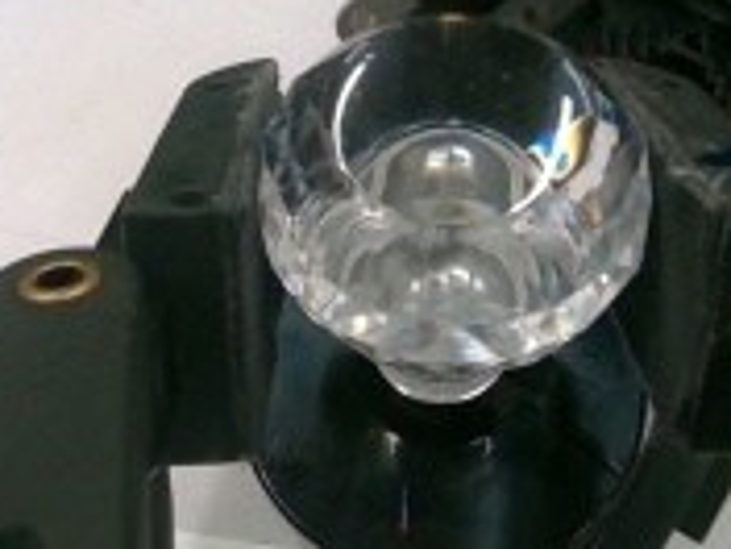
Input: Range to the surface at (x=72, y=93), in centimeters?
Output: around 33.6 centimeters
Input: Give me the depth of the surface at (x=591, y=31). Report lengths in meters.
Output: around 0.156 meters
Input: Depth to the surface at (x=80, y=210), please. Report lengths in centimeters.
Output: around 29.5 centimeters
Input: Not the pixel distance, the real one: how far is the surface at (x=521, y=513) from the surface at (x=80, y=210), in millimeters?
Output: around 219 millimeters
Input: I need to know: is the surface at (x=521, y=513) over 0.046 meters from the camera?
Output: yep
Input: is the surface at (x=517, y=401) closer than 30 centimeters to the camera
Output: yep
